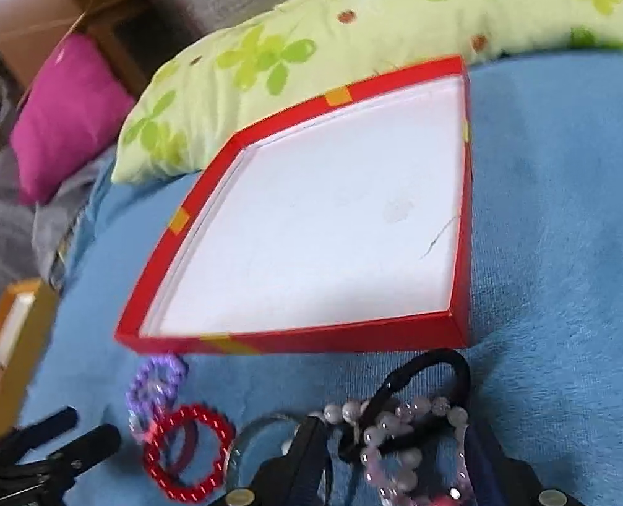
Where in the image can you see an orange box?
[6, 341]

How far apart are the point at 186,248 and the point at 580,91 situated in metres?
0.376

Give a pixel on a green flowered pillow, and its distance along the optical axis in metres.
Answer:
(384,8), 0.339 metres

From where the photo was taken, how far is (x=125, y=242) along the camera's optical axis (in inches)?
19.84

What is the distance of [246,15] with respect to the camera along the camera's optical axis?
0.934m

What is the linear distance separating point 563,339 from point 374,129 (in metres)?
0.236

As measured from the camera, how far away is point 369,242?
0.728ft

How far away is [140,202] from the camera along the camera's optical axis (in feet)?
1.950

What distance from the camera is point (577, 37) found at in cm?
26.7

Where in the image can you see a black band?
(433,378)

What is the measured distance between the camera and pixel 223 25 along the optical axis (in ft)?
3.142

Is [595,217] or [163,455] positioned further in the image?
[163,455]

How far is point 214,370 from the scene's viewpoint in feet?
0.750

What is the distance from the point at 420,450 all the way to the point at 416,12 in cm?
38.1

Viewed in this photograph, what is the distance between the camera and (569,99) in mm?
238

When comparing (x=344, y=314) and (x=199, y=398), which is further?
(x=199, y=398)

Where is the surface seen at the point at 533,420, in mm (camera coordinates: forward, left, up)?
(116, -84, -62)

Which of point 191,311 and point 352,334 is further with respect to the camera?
point 191,311

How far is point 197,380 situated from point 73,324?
1.104ft

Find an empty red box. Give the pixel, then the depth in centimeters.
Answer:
(298, 338), 18.0 centimeters

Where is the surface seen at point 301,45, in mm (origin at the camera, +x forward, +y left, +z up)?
(394, 23, 241)
